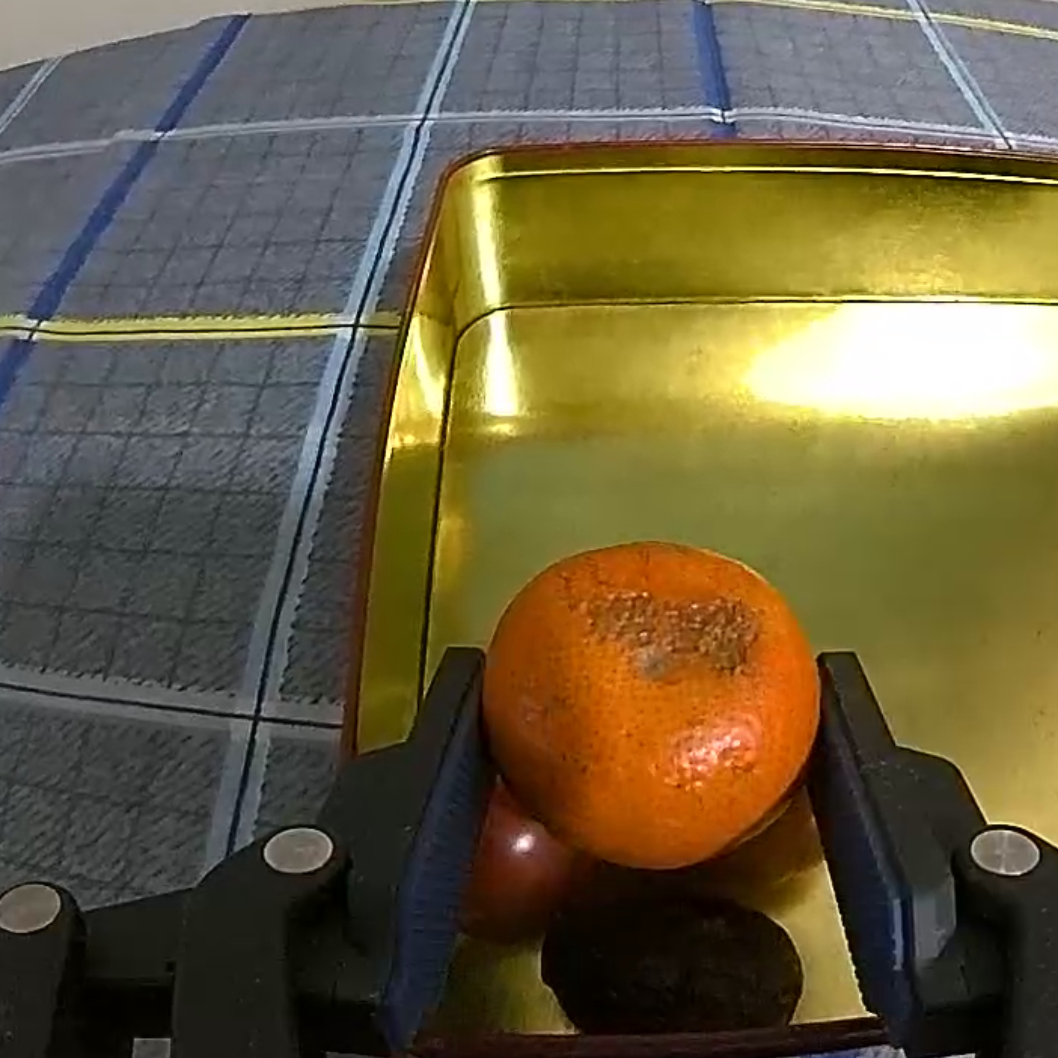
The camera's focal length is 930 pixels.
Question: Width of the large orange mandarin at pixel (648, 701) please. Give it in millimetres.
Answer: 38 millimetres

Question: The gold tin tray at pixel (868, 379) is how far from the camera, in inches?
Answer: 8.7 inches

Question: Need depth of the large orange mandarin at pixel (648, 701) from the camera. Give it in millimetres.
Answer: 96 millimetres

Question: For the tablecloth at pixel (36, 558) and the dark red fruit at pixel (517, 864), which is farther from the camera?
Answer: the tablecloth

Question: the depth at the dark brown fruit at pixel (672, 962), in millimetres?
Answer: 107 millimetres

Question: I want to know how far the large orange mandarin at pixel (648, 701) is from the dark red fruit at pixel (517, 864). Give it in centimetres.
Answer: 4.6 centimetres

